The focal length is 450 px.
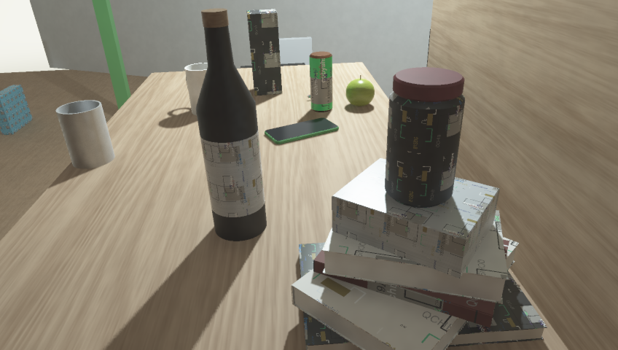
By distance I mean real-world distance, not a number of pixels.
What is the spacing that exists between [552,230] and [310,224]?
0.500 metres

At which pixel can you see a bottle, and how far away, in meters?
(229, 138), 0.557 meters

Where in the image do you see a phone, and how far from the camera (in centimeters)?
(301, 130), 95.9 centimeters

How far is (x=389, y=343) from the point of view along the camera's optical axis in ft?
1.333

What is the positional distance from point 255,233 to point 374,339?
0.265 m

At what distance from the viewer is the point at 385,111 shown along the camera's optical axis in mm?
1068

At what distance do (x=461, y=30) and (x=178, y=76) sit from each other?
847 millimetres

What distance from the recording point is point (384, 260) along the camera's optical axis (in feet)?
1.452

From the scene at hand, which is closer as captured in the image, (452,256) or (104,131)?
(452,256)

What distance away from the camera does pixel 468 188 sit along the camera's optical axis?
1.536 feet

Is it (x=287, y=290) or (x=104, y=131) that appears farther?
(x=104, y=131)

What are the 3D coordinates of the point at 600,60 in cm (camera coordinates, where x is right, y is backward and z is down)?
(45.2, -69.7, -17.6)

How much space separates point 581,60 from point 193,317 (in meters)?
0.715

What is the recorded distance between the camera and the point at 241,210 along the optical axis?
60.7cm

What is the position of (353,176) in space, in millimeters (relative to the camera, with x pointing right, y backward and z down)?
(77, -789, 2)

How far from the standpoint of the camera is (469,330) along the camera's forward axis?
1.484 ft

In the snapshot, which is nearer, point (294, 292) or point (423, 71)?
point (423, 71)

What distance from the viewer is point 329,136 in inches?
37.28

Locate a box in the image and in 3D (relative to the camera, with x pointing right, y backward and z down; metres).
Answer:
[415, 228], at (0.099, -0.418, 0.050)

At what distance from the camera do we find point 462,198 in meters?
0.451
